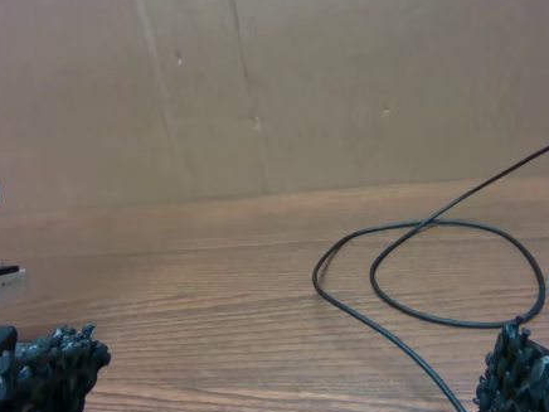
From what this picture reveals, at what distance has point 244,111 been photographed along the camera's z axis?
0.614m

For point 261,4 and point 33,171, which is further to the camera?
point 33,171

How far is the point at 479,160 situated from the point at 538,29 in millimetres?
179

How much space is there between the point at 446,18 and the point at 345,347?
1.387 feet

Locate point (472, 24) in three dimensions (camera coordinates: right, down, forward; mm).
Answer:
(251, -230, 498)

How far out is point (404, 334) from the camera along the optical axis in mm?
339

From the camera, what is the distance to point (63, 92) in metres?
0.664

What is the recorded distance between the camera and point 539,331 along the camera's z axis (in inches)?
12.26

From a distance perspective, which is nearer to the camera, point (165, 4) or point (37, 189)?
point (165, 4)

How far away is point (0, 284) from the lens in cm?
37.0

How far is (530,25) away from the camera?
0.484 m

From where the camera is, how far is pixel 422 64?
53.1 cm

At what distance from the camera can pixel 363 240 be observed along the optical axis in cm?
48.7

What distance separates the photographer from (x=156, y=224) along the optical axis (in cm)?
63.8

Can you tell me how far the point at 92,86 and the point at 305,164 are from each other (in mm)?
356

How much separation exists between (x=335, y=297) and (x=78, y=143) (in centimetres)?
52.8

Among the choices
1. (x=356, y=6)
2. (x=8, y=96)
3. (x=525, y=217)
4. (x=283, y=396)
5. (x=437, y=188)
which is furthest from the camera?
(x=8, y=96)

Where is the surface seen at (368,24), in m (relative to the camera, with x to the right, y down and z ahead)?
(0.124, -0.239, 0.527)

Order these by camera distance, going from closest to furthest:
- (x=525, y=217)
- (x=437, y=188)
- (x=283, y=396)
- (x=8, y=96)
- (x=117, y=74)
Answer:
1. (x=283, y=396)
2. (x=525, y=217)
3. (x=437, y=188)
4. (x=117, y=74)
5. (x=8, y=96)

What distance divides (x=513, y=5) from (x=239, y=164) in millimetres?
427

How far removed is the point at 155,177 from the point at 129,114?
0.358ft

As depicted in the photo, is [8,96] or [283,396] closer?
[283,396]

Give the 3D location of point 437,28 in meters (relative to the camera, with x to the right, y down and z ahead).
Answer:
(0.210, -0.228, 0.509)
